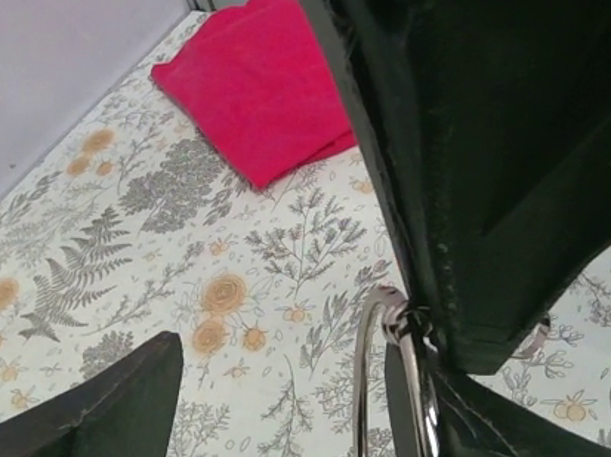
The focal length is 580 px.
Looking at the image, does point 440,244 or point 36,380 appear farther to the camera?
point 36,380

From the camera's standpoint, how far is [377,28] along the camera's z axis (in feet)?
0.22

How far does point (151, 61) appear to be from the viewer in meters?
0.76

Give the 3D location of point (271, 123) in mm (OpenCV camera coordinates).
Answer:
(-34, -103, 582)

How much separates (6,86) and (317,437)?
0.54m

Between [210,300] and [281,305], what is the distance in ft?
0.21

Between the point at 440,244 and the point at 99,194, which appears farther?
the point at 99,194

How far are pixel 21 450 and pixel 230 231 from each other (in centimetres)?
45.2

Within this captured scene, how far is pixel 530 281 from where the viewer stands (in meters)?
0.10

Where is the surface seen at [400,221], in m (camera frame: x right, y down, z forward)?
(0.015, -0.001, 0.094)

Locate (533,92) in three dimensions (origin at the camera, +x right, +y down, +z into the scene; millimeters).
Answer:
(30, -18, 77)

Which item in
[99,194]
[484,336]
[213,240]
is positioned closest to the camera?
[484,336]

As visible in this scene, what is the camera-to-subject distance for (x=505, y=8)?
0.223ft

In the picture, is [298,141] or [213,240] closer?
[213,240]

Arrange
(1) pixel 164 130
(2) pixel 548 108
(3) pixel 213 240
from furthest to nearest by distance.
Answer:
(1) pixel 164 130, (3) pixel 213 240, (2) pixel 548 108

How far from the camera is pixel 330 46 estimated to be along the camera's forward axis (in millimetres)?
84

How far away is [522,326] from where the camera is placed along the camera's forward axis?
10.5cm

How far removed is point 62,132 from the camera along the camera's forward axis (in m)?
0.71

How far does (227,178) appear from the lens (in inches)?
22.46

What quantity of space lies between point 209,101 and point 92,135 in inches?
6.15

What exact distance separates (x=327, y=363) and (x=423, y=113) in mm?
358

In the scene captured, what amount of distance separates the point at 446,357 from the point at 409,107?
0.177 feet

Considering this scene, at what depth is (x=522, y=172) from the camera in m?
0.08
